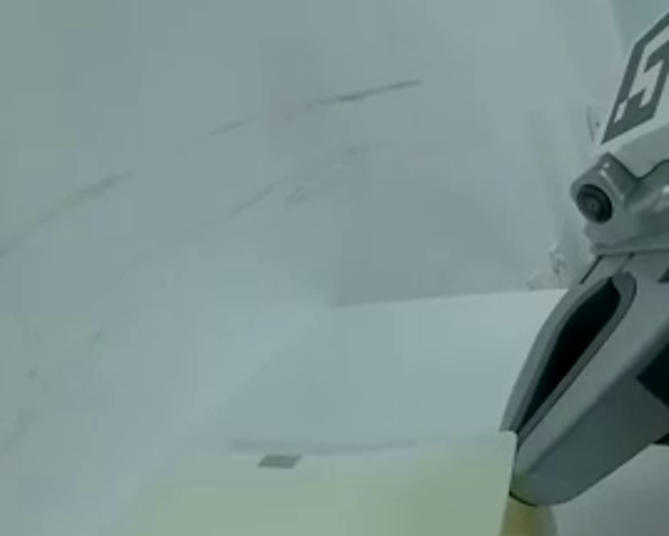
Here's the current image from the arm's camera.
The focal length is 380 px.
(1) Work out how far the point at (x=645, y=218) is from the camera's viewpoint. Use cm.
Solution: 10.3 cm
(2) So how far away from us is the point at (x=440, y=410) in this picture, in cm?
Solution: 28.6 cm
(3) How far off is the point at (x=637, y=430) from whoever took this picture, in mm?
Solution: 79 mm
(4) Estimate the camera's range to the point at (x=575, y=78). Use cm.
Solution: 182.1 cm
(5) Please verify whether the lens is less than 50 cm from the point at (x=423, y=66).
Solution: No
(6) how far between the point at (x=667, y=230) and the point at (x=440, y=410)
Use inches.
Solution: 9.2 in
